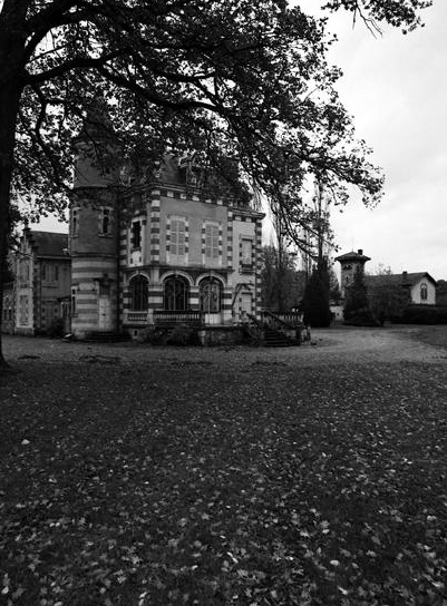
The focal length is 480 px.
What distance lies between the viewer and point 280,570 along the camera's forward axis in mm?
4442

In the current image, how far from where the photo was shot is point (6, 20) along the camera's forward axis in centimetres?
1059

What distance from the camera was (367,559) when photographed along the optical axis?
15.0 ft

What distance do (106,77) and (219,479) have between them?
38.7 ft

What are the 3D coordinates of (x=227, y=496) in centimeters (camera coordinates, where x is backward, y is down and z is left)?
(-596, 239, -5)

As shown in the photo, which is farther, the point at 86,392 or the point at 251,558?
the point at 86,392

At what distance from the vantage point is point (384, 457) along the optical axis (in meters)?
7.13

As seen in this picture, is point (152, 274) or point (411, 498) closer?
point (411, 498)

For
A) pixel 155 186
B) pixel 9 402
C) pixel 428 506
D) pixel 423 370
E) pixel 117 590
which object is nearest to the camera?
pixel 117 590

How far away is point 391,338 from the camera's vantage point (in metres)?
33.8

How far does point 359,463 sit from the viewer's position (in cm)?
686

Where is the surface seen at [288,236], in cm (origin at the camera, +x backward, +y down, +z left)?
(-1351, -188, -183)

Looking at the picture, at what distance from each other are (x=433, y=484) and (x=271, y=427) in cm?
301

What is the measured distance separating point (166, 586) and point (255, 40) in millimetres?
11978

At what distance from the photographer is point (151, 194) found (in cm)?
2899

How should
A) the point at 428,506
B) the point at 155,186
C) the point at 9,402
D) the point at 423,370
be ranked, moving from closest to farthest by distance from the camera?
1. the point at 428,506
2. the point at 9,402
3. the point at 423,370
4. the point at 155,186

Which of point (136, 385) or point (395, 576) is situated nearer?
point (395, 576)

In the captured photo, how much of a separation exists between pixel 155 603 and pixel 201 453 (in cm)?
334

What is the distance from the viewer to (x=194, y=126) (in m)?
15.1

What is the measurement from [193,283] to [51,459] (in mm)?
23611

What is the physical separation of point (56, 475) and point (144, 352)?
16.0 metres

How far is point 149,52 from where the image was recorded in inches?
428

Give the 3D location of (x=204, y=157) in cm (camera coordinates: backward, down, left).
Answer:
(-1596, -489, 64)
